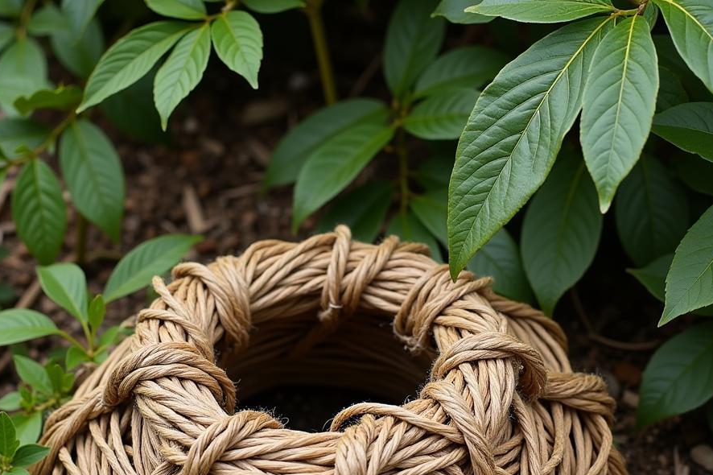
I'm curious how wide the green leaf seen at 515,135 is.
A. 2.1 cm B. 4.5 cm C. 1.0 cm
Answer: B
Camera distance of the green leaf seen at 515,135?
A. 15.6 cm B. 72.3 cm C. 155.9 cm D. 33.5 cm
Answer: B
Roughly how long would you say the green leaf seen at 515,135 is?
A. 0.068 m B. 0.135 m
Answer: B
